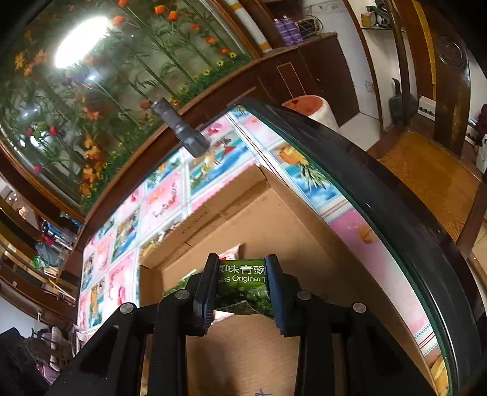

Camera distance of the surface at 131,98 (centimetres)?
88.9cm.
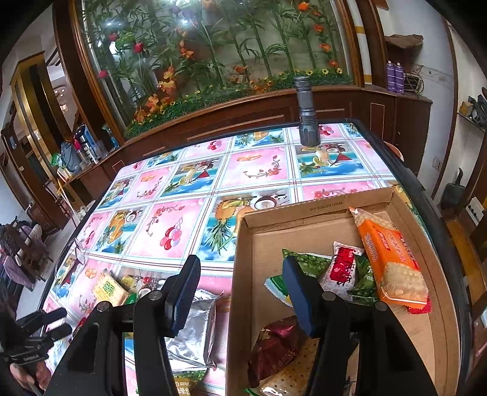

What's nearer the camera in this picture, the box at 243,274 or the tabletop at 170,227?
The box.
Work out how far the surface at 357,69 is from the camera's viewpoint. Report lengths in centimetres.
76.0cm.
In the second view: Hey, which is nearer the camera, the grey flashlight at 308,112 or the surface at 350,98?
The grey flashlight at 308,112.
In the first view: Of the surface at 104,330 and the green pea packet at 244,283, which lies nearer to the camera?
The surface at 104,330.
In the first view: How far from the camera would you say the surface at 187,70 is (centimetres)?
91.4cm.
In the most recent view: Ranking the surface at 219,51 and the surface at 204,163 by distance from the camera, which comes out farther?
The surface at 219,51.
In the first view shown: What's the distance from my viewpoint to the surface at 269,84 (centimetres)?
102.8cm.
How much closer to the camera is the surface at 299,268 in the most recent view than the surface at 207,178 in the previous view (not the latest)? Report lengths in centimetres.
21.6cm.
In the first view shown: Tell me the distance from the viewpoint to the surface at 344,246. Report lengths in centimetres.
10.6cm.
